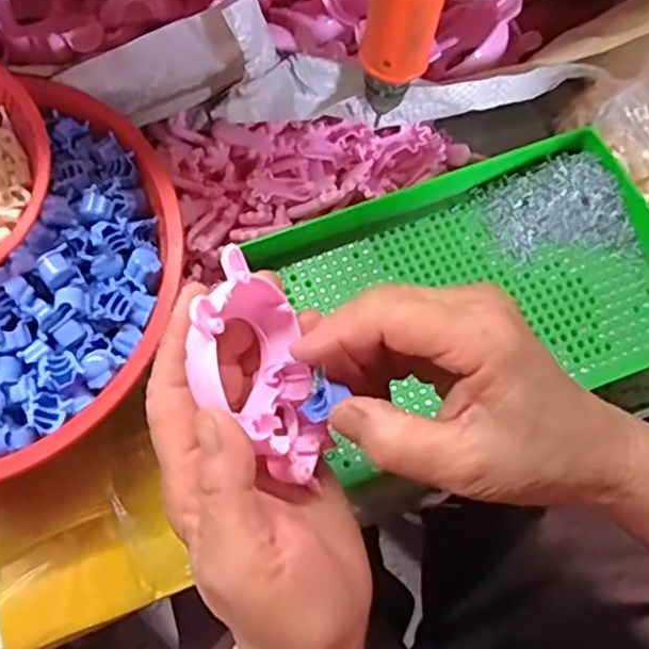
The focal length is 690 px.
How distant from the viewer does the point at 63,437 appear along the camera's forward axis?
0.32 metres

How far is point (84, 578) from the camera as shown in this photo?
0.37 meters

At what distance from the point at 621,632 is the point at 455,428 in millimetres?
260

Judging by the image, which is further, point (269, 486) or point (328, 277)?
point (328, 277)

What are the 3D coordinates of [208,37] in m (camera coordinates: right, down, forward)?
(-0.062, -0.152, 0.349)

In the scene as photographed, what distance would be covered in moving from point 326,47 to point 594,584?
14.02 inches

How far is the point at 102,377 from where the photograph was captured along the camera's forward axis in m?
0.33

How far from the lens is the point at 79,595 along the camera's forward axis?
1.204 feet

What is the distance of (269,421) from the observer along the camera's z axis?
27.5 cm

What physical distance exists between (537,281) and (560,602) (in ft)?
0.63

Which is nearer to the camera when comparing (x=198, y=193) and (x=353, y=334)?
(x=353, y=334)

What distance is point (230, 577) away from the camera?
236mm

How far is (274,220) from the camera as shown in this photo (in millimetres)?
421

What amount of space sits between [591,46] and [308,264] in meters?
0.21

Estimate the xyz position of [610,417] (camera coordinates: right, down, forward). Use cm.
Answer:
(11.1, 3.5, 29.5)

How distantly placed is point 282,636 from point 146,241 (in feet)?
0.69

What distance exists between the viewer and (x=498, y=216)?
17.47 inches

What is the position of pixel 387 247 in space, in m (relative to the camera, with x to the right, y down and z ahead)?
(0.038, -0.049, 0.439)

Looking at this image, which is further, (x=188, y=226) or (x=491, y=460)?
(x=188, y=226)

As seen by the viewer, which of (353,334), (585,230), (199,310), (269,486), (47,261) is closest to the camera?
(199,310)

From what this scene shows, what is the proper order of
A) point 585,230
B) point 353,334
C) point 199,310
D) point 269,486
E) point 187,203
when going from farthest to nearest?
1. point 585,230
2. point 187,203
3. point 269,486
4. point 353,334
5. point 199,310

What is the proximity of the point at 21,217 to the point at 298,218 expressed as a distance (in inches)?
6.58

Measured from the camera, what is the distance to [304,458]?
0.29 m
